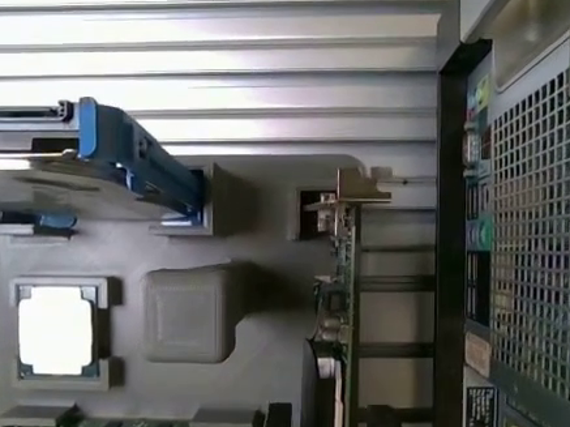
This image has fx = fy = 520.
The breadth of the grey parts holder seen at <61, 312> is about 0.051 m.
